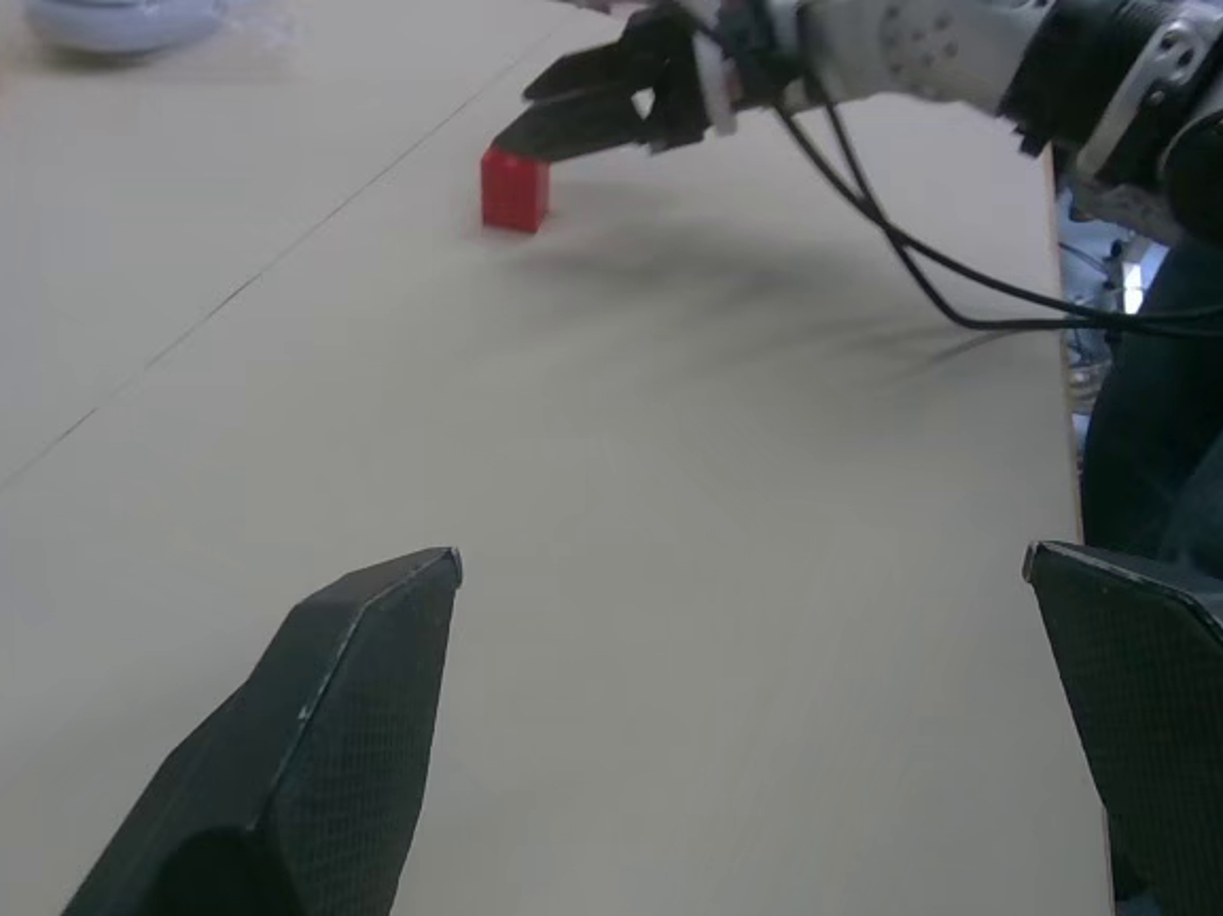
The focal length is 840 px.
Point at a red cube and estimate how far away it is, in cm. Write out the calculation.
Location: (513, 179)
Edge pixels: (515, 155), (515, 230)
Apparent size = 230 - 155 = 75 px
Actual size ≈ 3.5 cm
Distance = focal length × actual size / apparent size = 840 × 3.5 / 75 = 39.2 cm
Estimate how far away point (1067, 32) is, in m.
0.320
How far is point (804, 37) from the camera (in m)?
0.355
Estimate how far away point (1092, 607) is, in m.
0.088
